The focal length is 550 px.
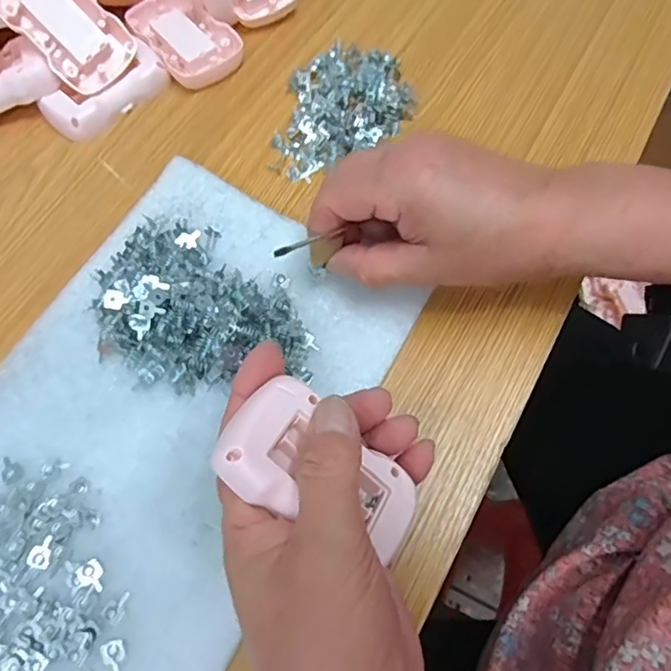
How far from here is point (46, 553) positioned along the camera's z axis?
263 millimetres

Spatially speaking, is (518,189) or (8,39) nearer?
(518,189)

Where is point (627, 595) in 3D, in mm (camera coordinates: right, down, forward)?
(151, 134, 288)

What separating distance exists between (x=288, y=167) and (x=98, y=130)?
0.433ft

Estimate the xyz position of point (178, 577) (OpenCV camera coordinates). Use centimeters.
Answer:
(-7.4, 11.3, 26.1)

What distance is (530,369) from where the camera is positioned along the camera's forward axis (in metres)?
0.311

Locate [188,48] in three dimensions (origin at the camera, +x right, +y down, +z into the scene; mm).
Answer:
(-105, -206, 390)

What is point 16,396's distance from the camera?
0.295 meters

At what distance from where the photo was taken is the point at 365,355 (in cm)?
30.3

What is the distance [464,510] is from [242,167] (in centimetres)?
25.4

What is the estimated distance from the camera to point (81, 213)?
35.2 centimetres

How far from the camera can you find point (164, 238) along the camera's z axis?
12.66 inches

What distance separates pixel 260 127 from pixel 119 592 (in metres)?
0.298

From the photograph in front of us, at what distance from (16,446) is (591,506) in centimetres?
35.8

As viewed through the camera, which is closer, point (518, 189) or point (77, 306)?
point (518, 189)

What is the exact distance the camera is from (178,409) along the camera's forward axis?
0.957ft

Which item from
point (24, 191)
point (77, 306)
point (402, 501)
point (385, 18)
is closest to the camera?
point (402, 501)

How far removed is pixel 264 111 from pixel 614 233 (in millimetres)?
251

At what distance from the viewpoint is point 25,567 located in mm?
262

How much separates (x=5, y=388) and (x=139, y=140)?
0.601 ft

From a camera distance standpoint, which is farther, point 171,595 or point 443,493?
point 443,493

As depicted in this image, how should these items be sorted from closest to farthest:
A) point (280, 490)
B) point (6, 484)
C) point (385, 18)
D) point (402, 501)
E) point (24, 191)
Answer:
point (280, 490) → point (402, 501) → point (6, 484) → point (24, 191) → point (385, 18)

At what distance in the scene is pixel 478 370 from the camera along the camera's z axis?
311mm
